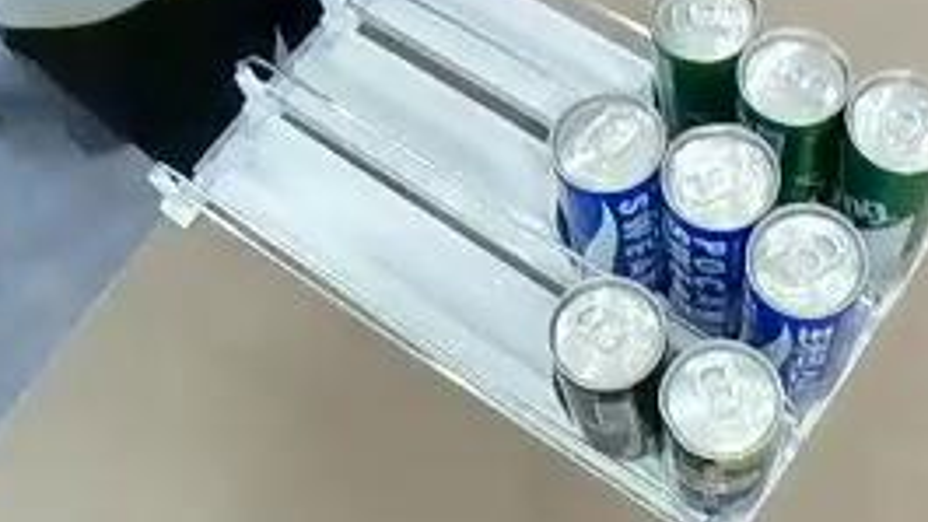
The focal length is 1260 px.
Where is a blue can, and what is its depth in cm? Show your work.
Location: (611, 138)
Edge pixels: (559, 194), (661, 191)
Size in the image = √((661 - 559)² + (194 - 191)²) = 102 px
Physical size ≈ 4.5 cm
Distance = focal length × physical size / size in the image = 1260 × 4.5 / 102 = 55.6 cm
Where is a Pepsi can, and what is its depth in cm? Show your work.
Location: (807, 253)
Edge pixels: (747, 301), (855, 307)
Size in the image = √((855 - 747)² + (307 - 301)²) = 108 px
Physical size ≈ 4.5 cm
Distance = focal length × physical size / size in the image = 1260 × 4.5 / 108 = 52.5 cm
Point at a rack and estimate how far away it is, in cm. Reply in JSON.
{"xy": [386, 166], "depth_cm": 70.2}
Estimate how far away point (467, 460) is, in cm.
64.9
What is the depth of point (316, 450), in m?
0.654
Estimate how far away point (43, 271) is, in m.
1.687
